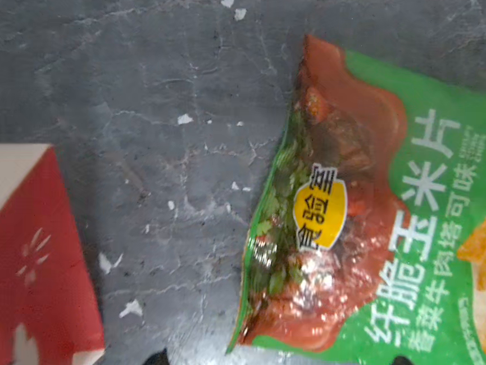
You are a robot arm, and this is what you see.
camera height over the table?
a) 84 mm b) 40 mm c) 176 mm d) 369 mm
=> c
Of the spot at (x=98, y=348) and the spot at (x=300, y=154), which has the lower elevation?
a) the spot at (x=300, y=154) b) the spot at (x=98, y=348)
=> b
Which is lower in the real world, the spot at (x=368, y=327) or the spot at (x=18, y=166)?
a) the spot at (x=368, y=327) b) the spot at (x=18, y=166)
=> a
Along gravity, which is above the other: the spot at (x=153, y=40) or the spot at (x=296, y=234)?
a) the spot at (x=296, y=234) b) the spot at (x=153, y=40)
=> a
